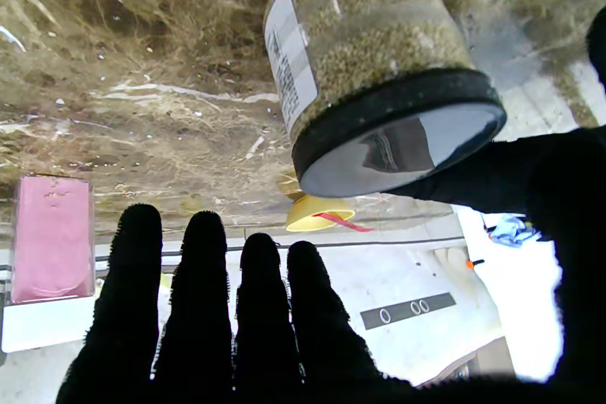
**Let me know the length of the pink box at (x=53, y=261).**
I make the pink box at (x=53, y=261) about 10.1 cm.

